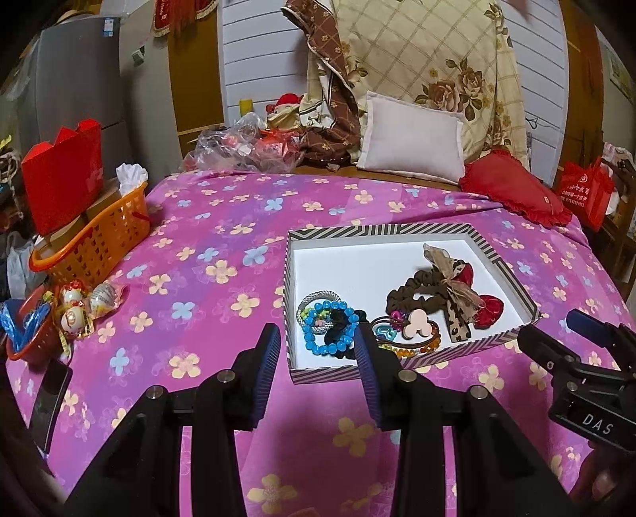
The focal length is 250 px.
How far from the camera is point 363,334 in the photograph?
10.8 centimetres

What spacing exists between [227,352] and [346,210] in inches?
14.18

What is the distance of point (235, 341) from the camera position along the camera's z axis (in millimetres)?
264

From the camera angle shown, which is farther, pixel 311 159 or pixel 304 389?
pixel 311 159

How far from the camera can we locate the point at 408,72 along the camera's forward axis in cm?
68.1

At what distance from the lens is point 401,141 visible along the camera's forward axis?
0.76 metres

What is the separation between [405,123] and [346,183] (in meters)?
0.44

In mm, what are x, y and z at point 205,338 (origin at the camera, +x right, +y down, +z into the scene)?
(-137, 87, 266)

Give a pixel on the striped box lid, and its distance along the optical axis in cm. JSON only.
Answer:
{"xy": [402, 232], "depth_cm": 38.4}

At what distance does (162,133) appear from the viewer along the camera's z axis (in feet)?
3.66

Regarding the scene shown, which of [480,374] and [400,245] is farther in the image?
[400,245]

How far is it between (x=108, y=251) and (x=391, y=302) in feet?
1.69

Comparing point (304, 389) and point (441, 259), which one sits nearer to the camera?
point (304, 389)

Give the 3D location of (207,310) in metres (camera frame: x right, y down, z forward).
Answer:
(-0.147, 0.058, 0.299)

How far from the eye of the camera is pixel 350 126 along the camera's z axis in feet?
2.60

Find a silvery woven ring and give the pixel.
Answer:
(318, 298)

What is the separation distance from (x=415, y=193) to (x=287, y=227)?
0.33 m

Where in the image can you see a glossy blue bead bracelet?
(328, 326)

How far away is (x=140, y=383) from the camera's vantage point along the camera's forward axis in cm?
20.9

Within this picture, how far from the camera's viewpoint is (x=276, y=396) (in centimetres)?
21.4
